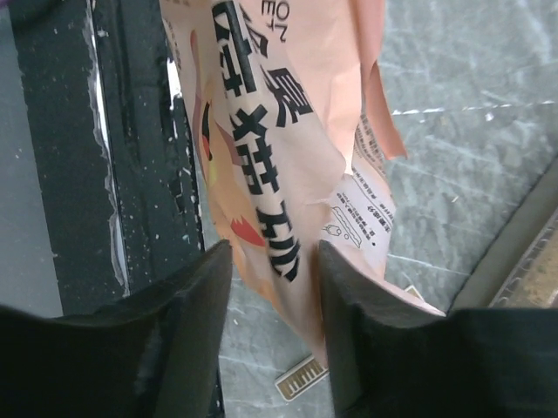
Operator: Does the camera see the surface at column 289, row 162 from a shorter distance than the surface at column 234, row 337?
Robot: yes
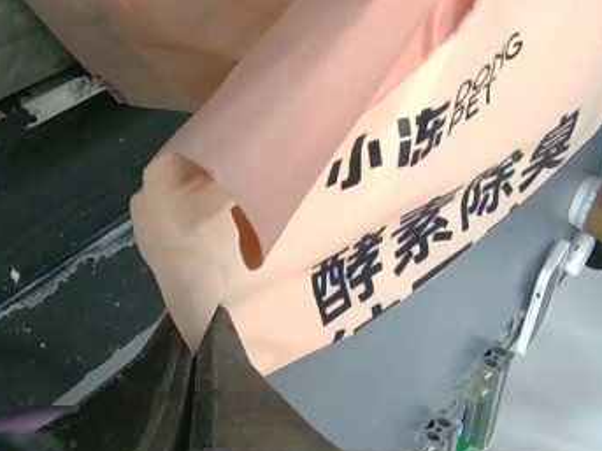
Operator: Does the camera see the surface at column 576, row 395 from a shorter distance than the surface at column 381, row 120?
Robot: no
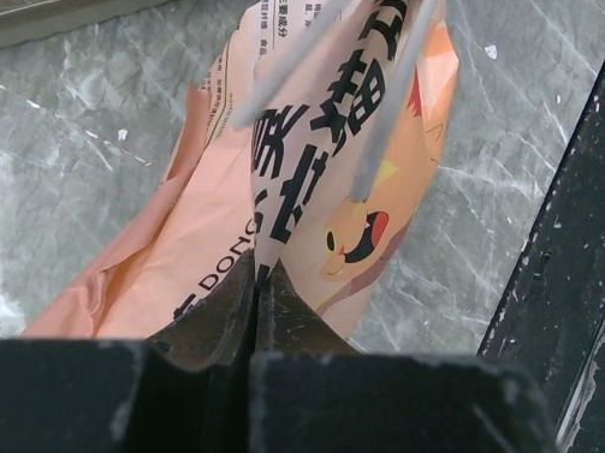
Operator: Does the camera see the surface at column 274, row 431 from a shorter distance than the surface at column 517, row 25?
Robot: yes
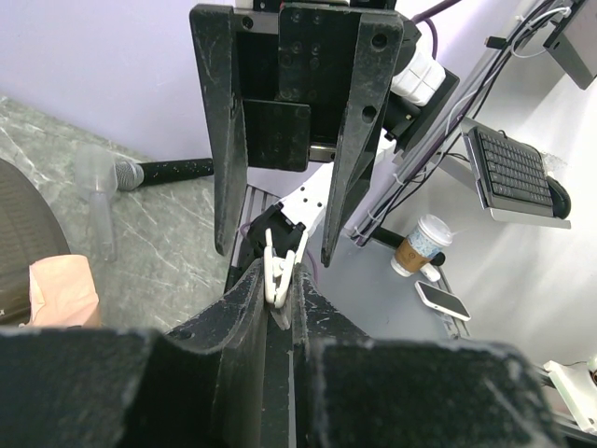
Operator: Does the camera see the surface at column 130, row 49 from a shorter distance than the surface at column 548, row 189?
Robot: yes
